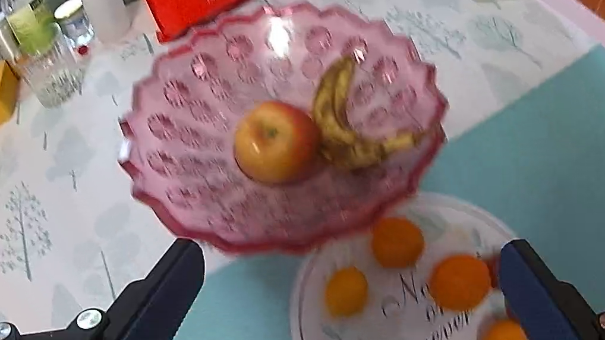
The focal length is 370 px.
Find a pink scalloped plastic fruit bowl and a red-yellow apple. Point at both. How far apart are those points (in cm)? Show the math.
Pink scalloped plastic fruit bowl: at (238, 63), depth ≈ 37.3 cm
Red-yellow apple: at (277, 138), depth ≈ 28.0 cm
Gap across the image ≈ 10.2 cm
Depth gap = 37.3 - 28.0 = 9.3 cm
Total distance = √(gap across the image² + depth gap²) = √(10.2² + 9.3²) = 13.8 cm
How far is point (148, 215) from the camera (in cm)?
29.5
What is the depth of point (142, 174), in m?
0.249
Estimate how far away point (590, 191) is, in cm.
31.6
